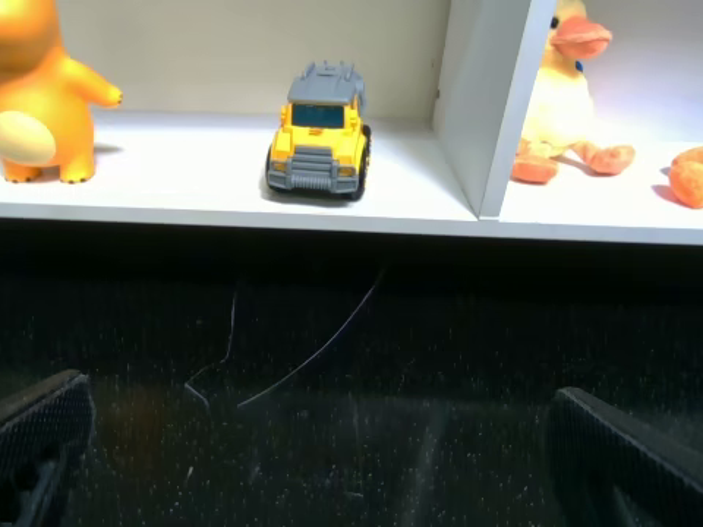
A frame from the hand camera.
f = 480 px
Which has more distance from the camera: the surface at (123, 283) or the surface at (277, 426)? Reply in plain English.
Seen from the camera, of the surface at (277, 426) and the surface at (123, 283) the further one is the surface at (123, 283).
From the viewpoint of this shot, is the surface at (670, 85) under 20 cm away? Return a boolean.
false
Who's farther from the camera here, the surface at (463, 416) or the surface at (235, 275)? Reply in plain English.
Comparing the surface at (235, 275) and the surface at (463, 416), the more distant object is the surface at (235, 275).
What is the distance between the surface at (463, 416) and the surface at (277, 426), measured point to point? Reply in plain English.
The distance from the surface at (463, 416) to the surface at (277, 426) is 11.0 cm.
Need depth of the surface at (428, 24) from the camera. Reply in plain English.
The camera sees the surface at (428, 24) at a depth of 41.1 cm.
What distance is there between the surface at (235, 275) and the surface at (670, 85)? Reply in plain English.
The surface at (670, 85) lies at a distance from the surface at (235, 275) of about 38.8 cm.
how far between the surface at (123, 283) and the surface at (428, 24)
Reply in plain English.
The surface at (123, 283) and the surface at (428, 24) are 33.6 cm apart.
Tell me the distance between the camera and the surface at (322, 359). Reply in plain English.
The range from the camera to the surface at (322, 359) is 32.0 cm.
